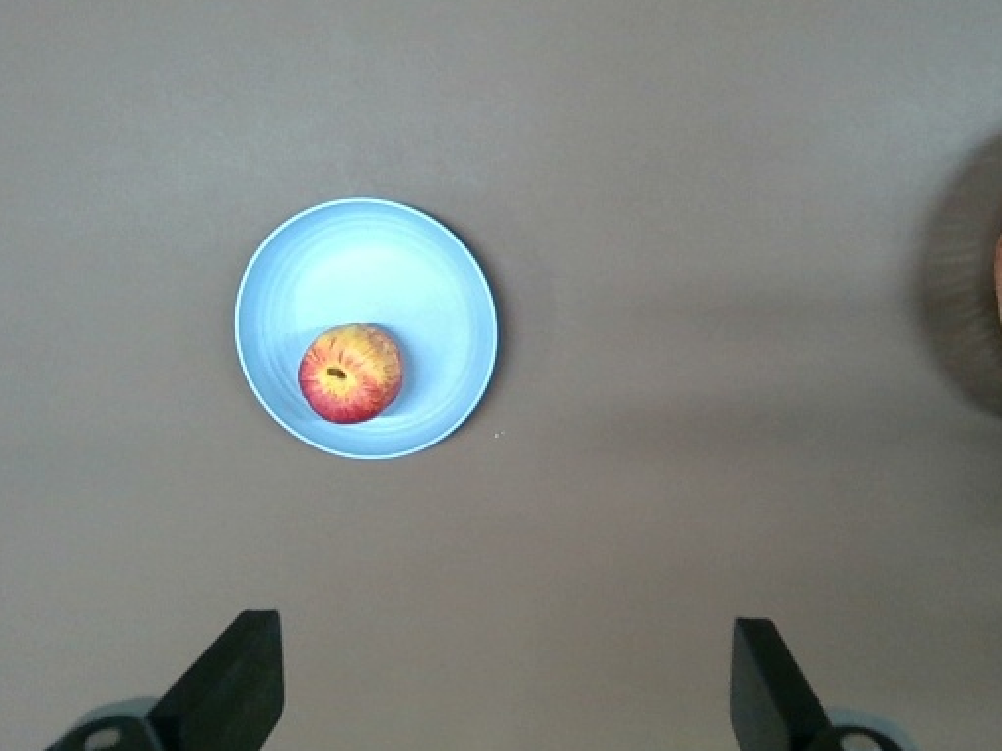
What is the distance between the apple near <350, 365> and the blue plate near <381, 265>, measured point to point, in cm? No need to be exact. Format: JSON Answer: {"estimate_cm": 9}
